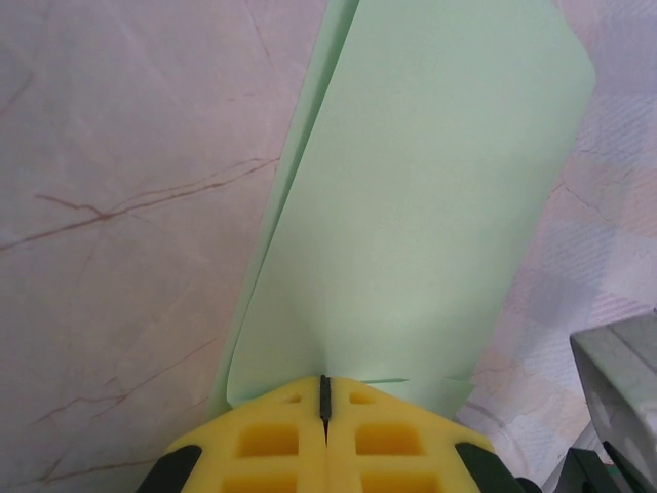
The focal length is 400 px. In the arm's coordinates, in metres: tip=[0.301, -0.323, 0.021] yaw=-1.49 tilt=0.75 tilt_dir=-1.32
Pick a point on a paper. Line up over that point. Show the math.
Paper: pixel (441, 139)
Going straight down, the gripper lands at: (317, 394)
Gap right in the image ≈ 0.040 m
Gap up in the image ≈ 0.056 m
Image right, in the arm's axes = (cos(yaw), sin(yaw)) = (cos(-1.49), sin(-1.49)) = (0.081, -0.997)
Image up, in the arm's axes = (-sin(yaw), cos(yaw)) = (0.997, 0.081)
Move = gap right × image right + gap up × image up = 0.040 × (0.081, -0.997) + 0.056 × (0.997, 0.081) = (0.059, -0.035) m
Target = tip + move = (0.301, -0.323) + (0.059, -0.035) = (0.360, -0.358) m
Distance to move = √(0.059² + (-0.035)²) = 0.069 m
Already lined up (within 0.02 m)? 0.069 ≥ 0.02, so no
